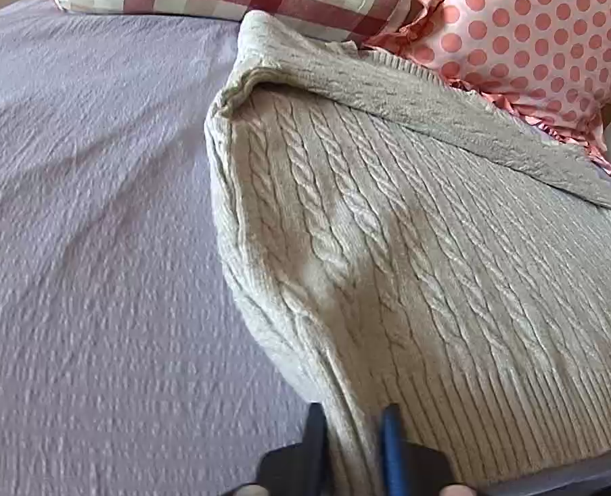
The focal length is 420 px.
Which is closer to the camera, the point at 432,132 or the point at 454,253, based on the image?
the point at 454,253

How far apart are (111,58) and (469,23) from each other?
42.6 centimetres

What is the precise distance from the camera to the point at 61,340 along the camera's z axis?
11.7cm

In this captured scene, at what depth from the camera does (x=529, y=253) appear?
0.795ft

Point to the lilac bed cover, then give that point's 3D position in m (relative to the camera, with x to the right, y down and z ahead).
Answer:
(18,253), at (-0.112, -0.003, 0.134)

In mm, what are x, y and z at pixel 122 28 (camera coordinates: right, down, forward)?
(-180, -217, 333)

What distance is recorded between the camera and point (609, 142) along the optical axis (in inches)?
29.31

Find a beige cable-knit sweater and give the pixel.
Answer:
(425, 253)

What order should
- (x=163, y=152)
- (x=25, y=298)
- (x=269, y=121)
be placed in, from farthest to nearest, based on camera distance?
(x=269, y=121) > (x=163, y=152) > (x=25, y=298)

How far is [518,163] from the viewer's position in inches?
13.66

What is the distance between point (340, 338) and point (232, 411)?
0.043 metres

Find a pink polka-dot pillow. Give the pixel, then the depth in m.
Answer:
[547,11], 0.454 m

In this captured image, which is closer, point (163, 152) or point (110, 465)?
point (110, 465)

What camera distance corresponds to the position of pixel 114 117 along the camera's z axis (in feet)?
0.710

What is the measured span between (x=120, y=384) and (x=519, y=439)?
5.77 inches

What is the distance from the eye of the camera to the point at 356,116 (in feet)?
0.992

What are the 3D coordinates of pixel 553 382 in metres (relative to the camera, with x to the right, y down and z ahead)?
(0.116, 0.060, 0.162)

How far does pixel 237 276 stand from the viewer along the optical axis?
5.77 inches

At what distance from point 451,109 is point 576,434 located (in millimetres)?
286

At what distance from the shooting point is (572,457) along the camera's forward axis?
0.133 metres
